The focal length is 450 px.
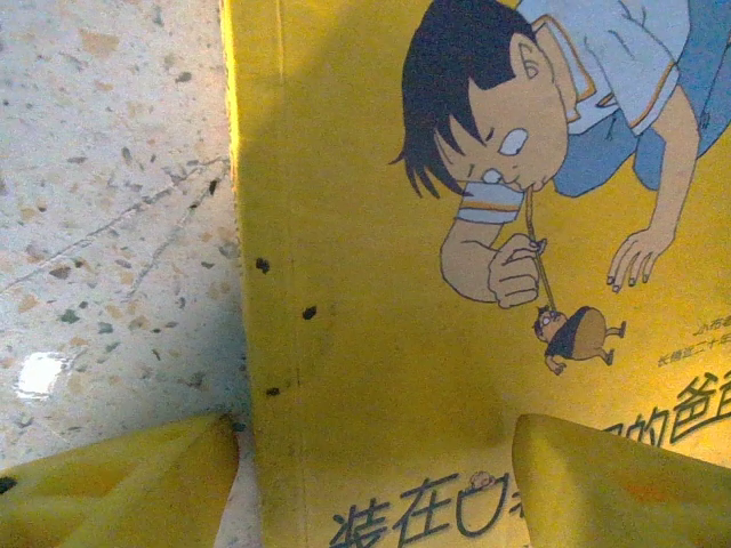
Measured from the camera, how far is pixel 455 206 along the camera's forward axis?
85mm

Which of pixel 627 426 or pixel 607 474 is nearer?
pixel 607 474

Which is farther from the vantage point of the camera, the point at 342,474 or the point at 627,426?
the point at 627,426

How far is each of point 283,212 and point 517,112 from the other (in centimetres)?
4.9

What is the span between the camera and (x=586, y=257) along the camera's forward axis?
0.099 meters

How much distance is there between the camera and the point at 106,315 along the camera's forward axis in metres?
0.082

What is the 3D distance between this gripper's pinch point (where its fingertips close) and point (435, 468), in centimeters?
1.8

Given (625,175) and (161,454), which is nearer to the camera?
(161,454)

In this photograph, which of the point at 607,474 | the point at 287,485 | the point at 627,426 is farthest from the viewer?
the point at 627,426

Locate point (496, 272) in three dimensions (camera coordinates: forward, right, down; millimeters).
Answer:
(92, 27, 0)

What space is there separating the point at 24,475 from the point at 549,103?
0.357 ft

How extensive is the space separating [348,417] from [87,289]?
2.14 inches

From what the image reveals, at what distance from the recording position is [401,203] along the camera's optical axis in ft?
0.268

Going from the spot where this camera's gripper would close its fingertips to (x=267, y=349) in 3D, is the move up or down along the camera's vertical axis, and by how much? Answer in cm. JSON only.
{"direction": "up", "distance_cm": 2.1}

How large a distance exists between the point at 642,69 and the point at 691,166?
2.8cm

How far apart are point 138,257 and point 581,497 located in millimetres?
83

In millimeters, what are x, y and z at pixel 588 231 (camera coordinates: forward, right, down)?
(97, 49, -9)

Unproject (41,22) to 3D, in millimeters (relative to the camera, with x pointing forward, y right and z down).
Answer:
(70, -52, -40)

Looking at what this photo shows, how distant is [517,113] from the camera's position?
0.278ft

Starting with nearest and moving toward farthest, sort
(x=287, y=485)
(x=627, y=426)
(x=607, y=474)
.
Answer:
(x=607, y=474) < (x=287, y=485) < (x=627, y=426)

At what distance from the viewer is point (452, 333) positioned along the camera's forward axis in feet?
0.302

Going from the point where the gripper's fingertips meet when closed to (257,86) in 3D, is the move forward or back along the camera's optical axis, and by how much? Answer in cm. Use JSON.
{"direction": "back", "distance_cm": 2.3}

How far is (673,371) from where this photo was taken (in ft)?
0.387

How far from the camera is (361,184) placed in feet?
0.257

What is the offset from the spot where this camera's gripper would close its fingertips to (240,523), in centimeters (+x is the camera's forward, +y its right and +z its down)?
(0.5, -2.9, 2.2)

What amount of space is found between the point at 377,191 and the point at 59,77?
0.183ft

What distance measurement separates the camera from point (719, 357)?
4.82 inches
